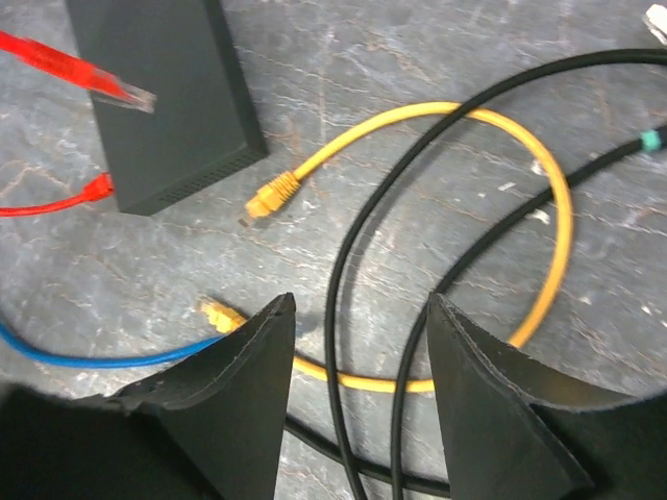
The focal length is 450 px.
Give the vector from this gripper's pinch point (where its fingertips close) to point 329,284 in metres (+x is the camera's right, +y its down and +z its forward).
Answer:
(-0.011, 0.001, 0.098)

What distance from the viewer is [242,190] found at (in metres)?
0.286

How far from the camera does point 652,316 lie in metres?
0.198

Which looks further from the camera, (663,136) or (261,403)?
(663,136)

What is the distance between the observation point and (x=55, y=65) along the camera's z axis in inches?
6.39

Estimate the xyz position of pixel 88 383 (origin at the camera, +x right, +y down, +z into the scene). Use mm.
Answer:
(-172, 94, 327)

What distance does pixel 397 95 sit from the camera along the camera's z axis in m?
0.251

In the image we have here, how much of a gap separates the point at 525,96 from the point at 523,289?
9.9 centimetres

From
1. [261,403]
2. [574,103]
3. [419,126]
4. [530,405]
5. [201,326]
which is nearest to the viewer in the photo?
[530,405]

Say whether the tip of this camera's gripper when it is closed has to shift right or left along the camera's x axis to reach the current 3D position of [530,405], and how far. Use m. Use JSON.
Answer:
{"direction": "right", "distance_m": 0.016}

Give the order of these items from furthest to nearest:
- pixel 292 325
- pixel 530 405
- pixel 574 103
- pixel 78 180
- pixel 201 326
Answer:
pixel 78 180 → pixel 201 326 → pixel 574 103 → pixel 292 325 → pixel 530 405

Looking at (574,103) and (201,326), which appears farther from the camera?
(201,326)

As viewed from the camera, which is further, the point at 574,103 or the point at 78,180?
the point at 78,180

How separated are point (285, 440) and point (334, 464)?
32 millimetres

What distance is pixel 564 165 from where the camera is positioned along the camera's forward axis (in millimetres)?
216

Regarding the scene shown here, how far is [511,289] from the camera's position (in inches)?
8.77

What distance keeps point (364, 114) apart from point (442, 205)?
0.071m

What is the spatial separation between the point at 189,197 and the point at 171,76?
7.4 centimetres

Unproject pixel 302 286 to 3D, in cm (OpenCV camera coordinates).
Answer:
(-1.7, 2.2, 26.7)

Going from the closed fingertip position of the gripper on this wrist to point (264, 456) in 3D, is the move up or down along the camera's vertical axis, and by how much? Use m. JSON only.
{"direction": "down", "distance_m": 0.029}

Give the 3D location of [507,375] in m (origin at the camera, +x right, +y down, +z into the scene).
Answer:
(0.031, 0.023, 0.079)

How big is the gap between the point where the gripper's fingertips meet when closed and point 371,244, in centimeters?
10.6

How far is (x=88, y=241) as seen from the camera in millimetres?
334

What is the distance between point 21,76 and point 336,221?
0.969 feet

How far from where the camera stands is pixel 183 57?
27.7 cm

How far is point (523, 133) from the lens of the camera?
0.213 m

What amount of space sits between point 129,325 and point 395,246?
0.632ft
